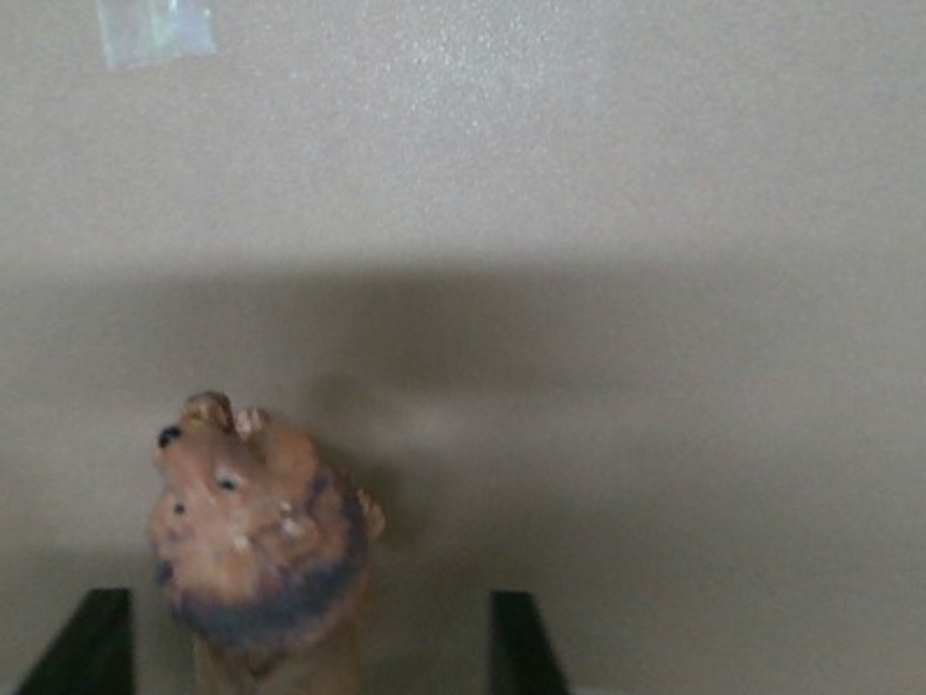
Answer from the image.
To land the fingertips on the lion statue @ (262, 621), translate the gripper 0.5 centimeters left, 1.7 centimeters up and 3.1 centimeters back.
